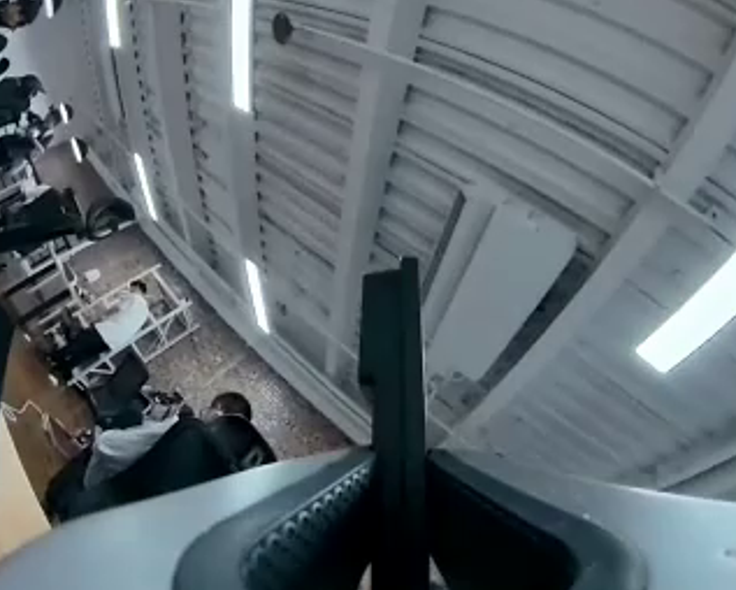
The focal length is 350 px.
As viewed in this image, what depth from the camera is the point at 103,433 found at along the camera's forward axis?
112.8cm

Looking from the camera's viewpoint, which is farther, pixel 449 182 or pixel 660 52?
pixel 449 182

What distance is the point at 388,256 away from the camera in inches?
124.40

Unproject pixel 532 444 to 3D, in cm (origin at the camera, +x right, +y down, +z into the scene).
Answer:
(166.6, 155.1, 319.4)

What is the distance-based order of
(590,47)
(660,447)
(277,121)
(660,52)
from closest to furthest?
(660,52) → (590,47) → (660,447) → (277,121)

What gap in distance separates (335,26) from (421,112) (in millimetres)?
978

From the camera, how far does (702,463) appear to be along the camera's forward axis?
144.7cm

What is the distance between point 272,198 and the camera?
3.951 m

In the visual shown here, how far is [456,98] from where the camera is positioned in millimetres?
1957

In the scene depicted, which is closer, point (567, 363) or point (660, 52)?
point (660, 52)

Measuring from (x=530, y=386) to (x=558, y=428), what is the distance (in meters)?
0.539

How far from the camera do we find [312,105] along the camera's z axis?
279.8 cm

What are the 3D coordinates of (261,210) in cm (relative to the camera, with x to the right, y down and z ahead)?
(-135.1, -106.1, 425.4)

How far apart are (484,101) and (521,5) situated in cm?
58.3

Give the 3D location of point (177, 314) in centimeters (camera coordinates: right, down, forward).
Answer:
(-298.9, 31.7, 516.6)

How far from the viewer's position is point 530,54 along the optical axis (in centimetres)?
154.3

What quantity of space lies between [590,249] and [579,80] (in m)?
0.989

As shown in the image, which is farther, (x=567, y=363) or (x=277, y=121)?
(x=277, y=121)

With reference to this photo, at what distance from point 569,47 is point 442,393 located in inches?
129.25

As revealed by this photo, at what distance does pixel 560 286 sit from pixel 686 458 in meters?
1.443

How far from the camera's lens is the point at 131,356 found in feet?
9.168

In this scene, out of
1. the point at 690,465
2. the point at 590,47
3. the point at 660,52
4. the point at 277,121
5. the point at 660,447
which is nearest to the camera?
the point at 660,52

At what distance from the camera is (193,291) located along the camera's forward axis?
574.8 cm
